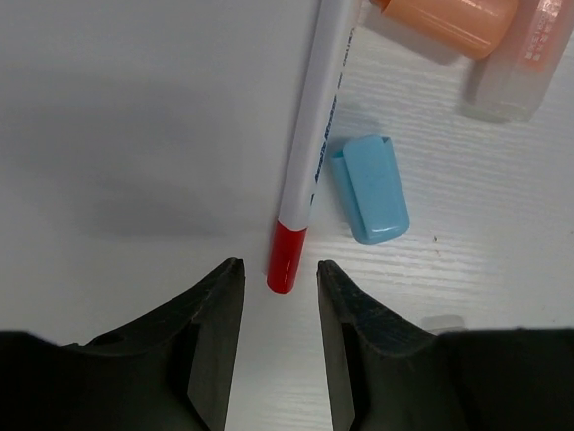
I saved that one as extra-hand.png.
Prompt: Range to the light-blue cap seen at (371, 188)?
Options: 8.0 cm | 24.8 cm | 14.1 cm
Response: 14.1 cm

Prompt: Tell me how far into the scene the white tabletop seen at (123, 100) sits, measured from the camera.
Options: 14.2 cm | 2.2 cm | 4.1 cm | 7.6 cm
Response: 14.2 cm

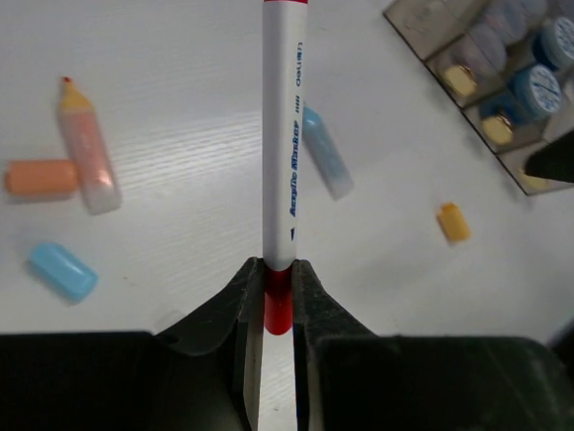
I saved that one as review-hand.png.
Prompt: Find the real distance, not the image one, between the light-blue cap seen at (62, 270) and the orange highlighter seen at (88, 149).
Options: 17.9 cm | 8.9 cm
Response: 8.9 cm

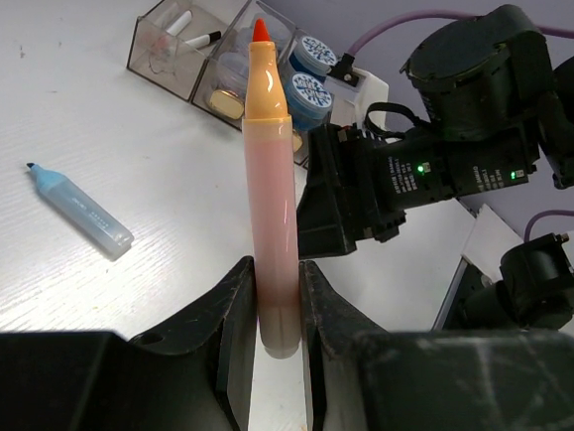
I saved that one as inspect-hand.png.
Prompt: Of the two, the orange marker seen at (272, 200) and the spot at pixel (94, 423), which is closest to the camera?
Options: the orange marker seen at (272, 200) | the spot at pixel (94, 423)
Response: the spot at pixel (94, 423)

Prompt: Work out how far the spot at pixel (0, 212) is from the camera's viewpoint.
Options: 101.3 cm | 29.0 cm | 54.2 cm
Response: 29.0 cm

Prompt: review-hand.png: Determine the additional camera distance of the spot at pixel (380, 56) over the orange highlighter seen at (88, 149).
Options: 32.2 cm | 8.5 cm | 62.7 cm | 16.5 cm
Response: 16.5 cm

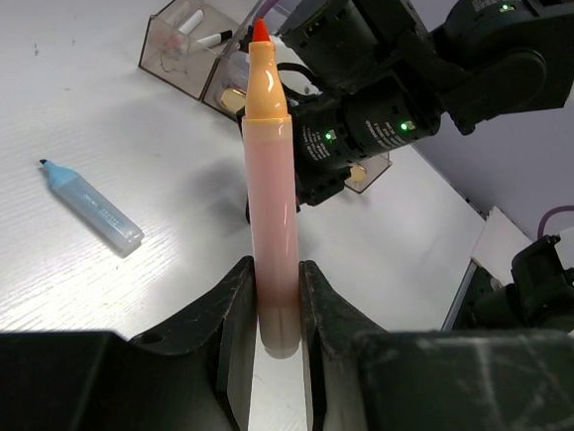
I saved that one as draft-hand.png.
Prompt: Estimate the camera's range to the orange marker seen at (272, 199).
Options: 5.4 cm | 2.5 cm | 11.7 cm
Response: 11.7 cm

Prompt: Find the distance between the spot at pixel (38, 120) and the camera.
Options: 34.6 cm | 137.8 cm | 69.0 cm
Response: 34.6 cm

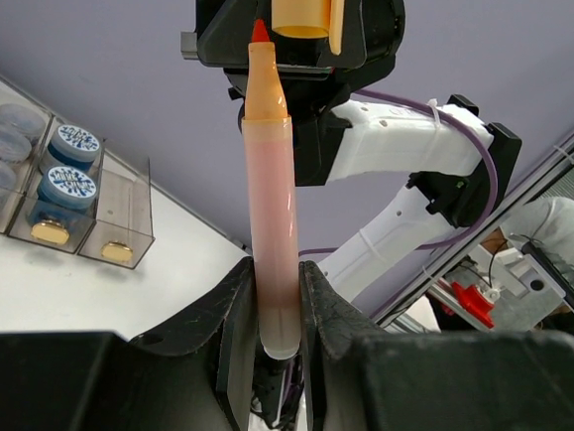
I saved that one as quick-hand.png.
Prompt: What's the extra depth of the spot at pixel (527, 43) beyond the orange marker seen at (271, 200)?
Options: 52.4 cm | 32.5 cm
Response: 52.4 cm

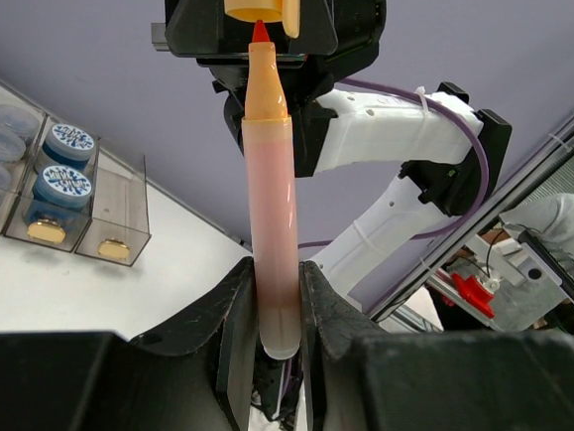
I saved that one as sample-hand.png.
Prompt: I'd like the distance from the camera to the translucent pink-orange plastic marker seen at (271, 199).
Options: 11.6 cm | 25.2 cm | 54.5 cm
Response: 11.6 cm

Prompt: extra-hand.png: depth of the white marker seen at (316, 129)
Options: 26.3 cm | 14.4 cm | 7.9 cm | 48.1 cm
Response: 14.4 cm

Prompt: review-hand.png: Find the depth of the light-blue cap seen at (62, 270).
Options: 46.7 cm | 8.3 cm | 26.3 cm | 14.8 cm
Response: 26.3 cm

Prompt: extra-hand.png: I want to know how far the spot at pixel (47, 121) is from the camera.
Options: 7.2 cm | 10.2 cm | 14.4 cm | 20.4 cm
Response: 14.4 cm

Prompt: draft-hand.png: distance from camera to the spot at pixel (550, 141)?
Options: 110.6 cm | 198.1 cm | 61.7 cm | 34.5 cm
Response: 61.7 cm

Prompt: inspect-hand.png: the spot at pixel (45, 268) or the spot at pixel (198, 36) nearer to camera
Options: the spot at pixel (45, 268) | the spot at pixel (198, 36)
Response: the spot at pixel (45, 268)

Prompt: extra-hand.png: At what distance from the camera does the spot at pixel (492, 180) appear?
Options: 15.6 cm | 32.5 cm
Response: 15.6 cm

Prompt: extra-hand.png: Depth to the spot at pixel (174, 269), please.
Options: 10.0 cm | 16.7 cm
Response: 16.7 cm

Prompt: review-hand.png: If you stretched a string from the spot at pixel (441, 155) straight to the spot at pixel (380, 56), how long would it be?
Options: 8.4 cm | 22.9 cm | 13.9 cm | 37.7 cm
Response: 13.9 cm

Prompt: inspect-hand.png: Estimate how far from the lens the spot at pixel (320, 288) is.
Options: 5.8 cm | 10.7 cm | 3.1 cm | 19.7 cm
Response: 10.7 cm

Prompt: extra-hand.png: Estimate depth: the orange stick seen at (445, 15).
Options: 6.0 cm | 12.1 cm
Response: 12.1 cm

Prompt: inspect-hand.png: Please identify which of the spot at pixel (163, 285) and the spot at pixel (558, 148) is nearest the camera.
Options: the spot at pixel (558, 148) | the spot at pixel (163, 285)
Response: the spot at pixel (558, 148)

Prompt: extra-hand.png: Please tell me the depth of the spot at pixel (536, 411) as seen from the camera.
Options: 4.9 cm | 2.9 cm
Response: 2.9 cm

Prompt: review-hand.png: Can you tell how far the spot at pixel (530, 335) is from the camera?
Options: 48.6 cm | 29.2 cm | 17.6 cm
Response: 48.6 cm

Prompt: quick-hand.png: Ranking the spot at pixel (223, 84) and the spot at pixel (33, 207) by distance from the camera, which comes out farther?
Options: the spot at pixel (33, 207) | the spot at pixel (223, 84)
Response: the spot at pixel (223, 84)

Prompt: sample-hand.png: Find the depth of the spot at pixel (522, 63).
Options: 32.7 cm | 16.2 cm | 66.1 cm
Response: 66.1 cm

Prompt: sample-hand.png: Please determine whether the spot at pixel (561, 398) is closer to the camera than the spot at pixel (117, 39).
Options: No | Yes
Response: Yes

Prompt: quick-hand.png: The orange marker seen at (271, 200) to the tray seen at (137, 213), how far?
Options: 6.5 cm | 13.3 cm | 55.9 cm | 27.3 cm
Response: 55.9 cm

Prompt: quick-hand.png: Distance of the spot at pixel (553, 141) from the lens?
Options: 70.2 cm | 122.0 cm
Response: 70.2 cm

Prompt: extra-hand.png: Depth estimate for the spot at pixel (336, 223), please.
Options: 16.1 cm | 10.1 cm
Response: 16.1 cm

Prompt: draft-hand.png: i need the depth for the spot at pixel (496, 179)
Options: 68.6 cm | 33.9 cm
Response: 68.6 cm

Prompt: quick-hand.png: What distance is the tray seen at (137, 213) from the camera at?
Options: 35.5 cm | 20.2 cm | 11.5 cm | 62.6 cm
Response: 62.6 cm

